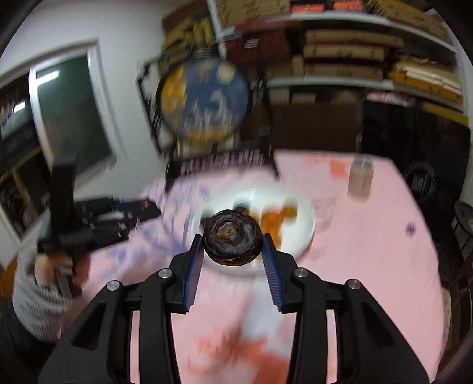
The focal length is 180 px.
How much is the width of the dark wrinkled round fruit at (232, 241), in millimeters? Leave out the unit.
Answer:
39
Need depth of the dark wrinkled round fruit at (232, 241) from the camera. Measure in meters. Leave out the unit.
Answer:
0.115
